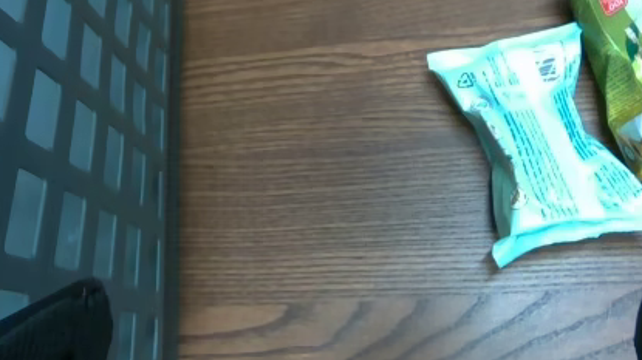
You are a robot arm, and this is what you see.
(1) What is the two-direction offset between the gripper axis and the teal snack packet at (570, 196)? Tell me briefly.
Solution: It's 97 mm right and 60 mm down.
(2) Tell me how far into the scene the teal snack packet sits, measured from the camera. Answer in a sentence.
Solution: Along the camera's viewing axis, the teal snack packet is 235 mm out.
